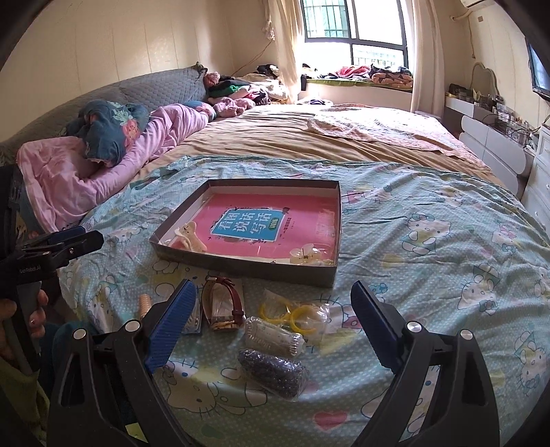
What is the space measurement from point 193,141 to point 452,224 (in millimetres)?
1129

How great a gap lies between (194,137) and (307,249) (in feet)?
3.54

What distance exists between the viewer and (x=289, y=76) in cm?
214.4

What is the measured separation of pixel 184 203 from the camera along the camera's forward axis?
0.41 meters

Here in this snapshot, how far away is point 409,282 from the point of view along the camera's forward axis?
236mm

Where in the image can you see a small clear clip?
(307, 253)

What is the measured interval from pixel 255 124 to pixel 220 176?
2.178 ft

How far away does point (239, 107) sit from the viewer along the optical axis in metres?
1.48

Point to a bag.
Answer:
(292, 315)

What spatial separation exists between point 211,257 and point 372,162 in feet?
1.62

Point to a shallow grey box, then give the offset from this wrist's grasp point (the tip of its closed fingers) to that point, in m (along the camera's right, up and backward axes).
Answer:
(247, 272), offset (-0.035, -0.026, -0.153)

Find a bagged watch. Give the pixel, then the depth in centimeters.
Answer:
[222, 306], 23.7 centimeters

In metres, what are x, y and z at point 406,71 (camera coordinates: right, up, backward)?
(1.713, 1.976, -1.730)

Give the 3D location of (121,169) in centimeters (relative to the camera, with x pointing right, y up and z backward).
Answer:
(-57.7, 21.6, -63.3)

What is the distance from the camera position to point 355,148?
638mm

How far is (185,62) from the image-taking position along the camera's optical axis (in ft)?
5.61

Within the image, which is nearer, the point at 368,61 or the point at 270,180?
the point at 270,180

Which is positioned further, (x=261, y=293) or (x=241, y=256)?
(x=241, y=256)

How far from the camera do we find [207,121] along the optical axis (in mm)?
1316

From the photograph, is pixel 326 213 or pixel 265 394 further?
pixel 326 213

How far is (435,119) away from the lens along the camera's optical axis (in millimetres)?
1118
